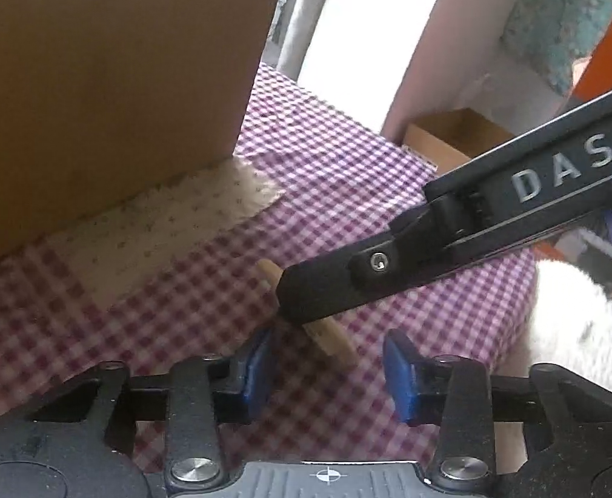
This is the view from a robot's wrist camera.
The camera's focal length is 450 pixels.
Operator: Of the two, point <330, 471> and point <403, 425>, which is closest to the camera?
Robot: point <330, 471>
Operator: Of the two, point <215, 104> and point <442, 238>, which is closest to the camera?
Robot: point <442, 238>
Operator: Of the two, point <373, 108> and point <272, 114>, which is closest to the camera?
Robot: point <272, 114>
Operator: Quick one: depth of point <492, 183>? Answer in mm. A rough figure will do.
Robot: 81 mm
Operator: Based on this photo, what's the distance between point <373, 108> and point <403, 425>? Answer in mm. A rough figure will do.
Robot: 919 mm
